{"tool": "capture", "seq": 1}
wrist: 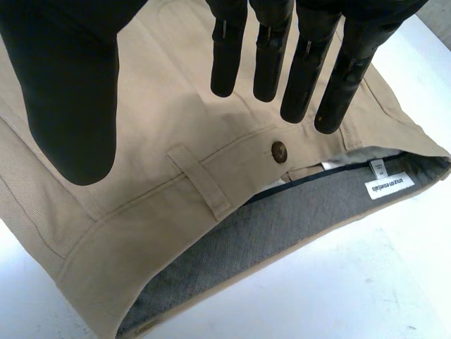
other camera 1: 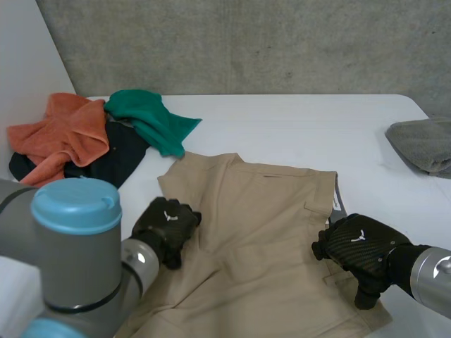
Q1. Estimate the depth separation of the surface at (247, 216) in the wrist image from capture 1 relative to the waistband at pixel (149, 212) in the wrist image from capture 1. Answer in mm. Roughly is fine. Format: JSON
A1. {"estimate_mm": 37}

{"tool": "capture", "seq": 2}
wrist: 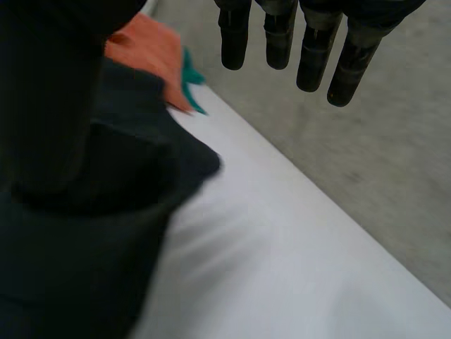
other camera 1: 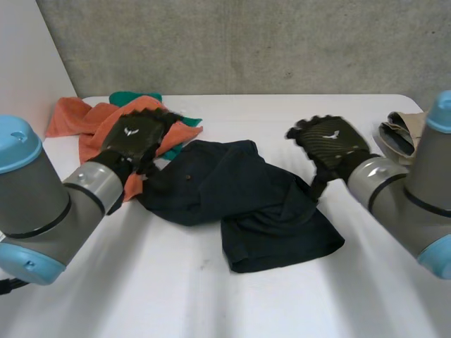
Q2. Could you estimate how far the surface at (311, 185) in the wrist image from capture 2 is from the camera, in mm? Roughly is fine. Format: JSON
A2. {"estimate_mm": 633}

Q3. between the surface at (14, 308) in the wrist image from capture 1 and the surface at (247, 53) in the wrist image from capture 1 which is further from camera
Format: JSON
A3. {"estimate": "surface at (247, 53) in the wrist image from capture 1"}

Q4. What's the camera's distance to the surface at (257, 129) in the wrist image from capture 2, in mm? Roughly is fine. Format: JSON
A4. {"estimate_mm": 730}

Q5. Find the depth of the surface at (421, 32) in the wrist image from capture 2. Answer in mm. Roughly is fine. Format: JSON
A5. {"estimate_mm": 515}

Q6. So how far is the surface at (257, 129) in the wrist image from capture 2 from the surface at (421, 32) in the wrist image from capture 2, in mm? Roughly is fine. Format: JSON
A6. {"estimate_mm": 387}

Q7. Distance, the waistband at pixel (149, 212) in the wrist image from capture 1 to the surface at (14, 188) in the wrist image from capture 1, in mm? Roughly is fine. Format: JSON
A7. {"estimate_mm": 70}

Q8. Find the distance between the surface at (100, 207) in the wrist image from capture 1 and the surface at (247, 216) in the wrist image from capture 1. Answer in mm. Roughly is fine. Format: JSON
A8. {"estimate_mm": 96}

